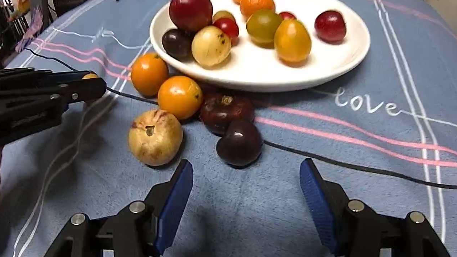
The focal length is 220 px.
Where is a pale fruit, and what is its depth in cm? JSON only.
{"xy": [155, 137], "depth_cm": 13.6}
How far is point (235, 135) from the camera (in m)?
0.138
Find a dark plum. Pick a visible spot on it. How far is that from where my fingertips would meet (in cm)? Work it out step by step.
Where the fingertips would meet: pixel (250, 168), depth: about 12.9 cm
Dark plum: pixel (239, 143), depth: about 13.5 cm
Forward = object depth - fingertip depth = 13.5 - 12.9 = 0.6 cm
Right of the fingertips: about -0.7 cm
Down from the fingertips: about -1.4 cm
Distance = sqrt(forward^2 + right^2 + down^2) = sqrt(0.6^2 + (-0.7)^2 + (-1.4)^2) = 1.7 cm
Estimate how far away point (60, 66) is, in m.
0.236
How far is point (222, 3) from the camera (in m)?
0.312
